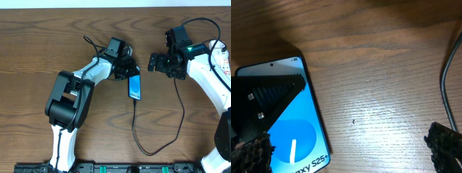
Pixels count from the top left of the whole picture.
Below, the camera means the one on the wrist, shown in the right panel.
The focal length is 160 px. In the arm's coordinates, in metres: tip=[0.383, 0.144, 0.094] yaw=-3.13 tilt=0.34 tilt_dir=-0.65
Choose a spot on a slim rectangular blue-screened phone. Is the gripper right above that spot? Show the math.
Slim rectangular blue-screened phone: at (308, 136)
Where the gripper would land: (366, 97)
Offset right in the picture ≈ -0.065 m
Offset up in the picture ≈ -0.047 m
Picture right, in the arm's axes = (cos(yaw), sin(yaw)) = (cos(-3.13), sin(-3.13)) = (-1.000, -0.012)
Picture up, in the arm's axes = (-sin(yaw), cos(yaw)) = (0.012, -1.000)
Move = offset right · picture right + offset up · picture up = -0.065 · (-1.000, -0.012) + (-0.047) · (0.012, -1.000) = (0.064, 0.048) m
Goal = tip + move = (0.383, 0.144) + (0.064, 0.048) = (0.447, 0.192) m
Distance to move = √(0.064² + 0.048²) = 0.080 m
Lined up (within 0.02 m)? 0.080 ≥ 0.02, so no
